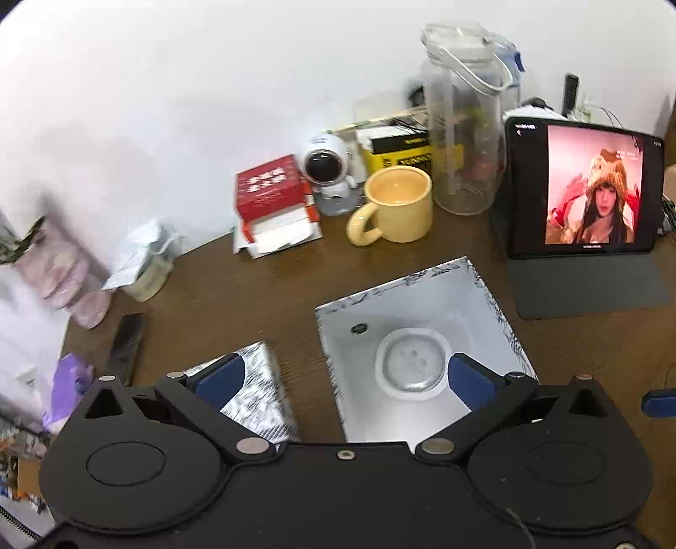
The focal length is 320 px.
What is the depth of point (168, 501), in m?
0.04
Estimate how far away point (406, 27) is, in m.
0.36
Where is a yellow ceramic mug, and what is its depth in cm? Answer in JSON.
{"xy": [397, 193], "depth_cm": 43.9}
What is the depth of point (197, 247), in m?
0.55
